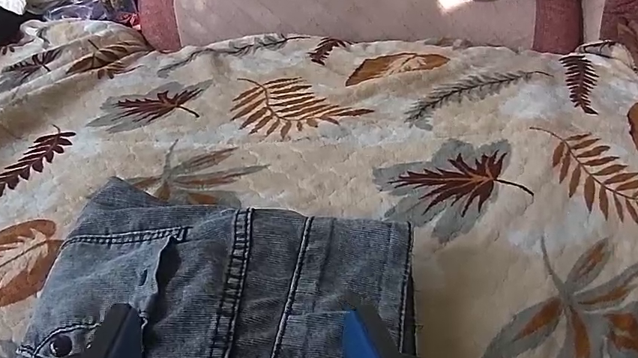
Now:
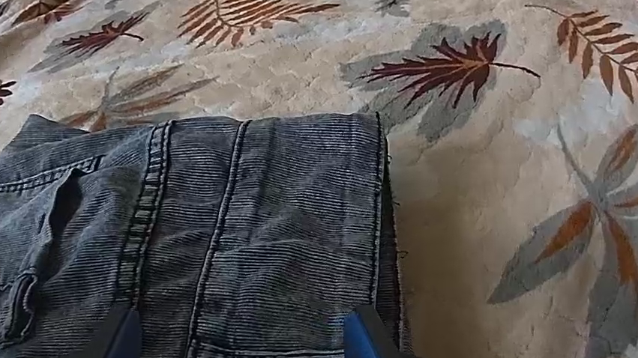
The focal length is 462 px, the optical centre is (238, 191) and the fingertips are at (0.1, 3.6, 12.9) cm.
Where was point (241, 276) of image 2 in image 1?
[308, 334]
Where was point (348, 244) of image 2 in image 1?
[383, 318]
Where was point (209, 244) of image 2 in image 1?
[284, 309]
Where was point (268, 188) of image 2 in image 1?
[326, 271]
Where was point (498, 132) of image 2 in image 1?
[495, 240]
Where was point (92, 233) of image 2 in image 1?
[194, 291]
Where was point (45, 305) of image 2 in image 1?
[153, 342]
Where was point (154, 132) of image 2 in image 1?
[236, 216]
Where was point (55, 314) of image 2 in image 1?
[162, 350]
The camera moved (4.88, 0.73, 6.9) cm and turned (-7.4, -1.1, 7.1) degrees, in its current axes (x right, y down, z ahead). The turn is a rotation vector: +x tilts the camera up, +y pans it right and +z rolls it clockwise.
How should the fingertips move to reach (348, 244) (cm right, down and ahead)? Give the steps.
Same point in image 1: (383, 318)
Lens distortion: too large to triangulate
Depth by eye: about 18.5 cm
Right of the camera: about 4.6 cm
Down from the camera: about 2.2 cm
From the fingertips = (right, down, depth) - fingertips = (4.6, 2.2, 18.5) - (0.1, 3.6, 12.9) = (4.5, -1.4, 5.6) cm
Between the fingers? no
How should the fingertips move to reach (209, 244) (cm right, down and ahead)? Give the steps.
Same point in image 1: (284, 309)
Lens distortion: small
Corrected for the turn = (284, 309) rotated by (7.4, 1.1, -7.1) degrees = (302, 241)
Shift in x = 302 - 209 = 93 px
Pixels from centre = 302 - 238 = 64 px
Depth = (focal length * move right - pixels from centre * move ahead) / shift = (462 * 4.88 - 64 * 6.9) / 93 = (2254.56 - 441.6) / 93 = 1812.96 / 93 = 19.5 cm
Right of the camera = (x - centre x) * depth / focal length = (209 - 238) * 19.5 / 462 = -1.2 cm
Down from the camera = (y - centre y) * depth / focal length = (244 - 191) * 19.5 / 462 = 2.2 cm
From the fingertips = (right, down, depth) - fingertips = (-1.2, 2.2, 19.5) - (0.1, 3.6, 12.9) = (-1.3, -1.4, 6.6) cm
Between the fingers? no
